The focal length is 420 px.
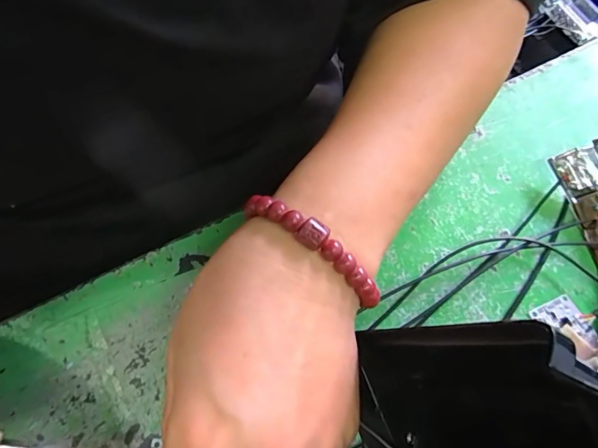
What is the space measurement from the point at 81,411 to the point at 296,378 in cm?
12.2

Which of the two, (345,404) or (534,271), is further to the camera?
(534,271)

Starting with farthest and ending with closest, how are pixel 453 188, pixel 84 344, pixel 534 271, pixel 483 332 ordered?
1. pixel 453 188
2. pixel 534 271
3. pixel 84 344
4. pixel 483 332

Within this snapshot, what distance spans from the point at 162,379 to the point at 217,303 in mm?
86

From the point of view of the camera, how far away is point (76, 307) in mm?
222

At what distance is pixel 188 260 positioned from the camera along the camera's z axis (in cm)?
23.5

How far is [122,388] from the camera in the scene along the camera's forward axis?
0.205m

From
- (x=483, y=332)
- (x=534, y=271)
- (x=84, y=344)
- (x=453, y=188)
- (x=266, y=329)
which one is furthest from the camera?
(x=453, y=188)

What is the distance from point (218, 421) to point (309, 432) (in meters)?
0.030

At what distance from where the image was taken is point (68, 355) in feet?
0.692

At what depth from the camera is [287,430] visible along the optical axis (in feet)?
0.445

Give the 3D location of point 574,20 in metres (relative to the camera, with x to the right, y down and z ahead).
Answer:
(0.314, -0.234, 0.477)

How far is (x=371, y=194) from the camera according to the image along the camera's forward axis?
0.173 meters

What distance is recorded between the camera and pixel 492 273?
0.236 meters

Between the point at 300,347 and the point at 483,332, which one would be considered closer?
the point at 483,332

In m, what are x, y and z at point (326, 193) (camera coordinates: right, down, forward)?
(0.011, -0.012, 0.166)

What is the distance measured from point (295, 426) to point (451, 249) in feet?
0.478

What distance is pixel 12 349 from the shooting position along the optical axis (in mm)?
212

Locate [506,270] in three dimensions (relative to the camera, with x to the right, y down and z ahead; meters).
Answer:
(0.113, 0.025, 0.237)

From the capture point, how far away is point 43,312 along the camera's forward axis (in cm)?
22.1

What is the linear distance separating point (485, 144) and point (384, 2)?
0.115 metres

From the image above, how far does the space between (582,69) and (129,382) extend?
0.360 m

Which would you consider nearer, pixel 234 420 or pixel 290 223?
pixel 234 420
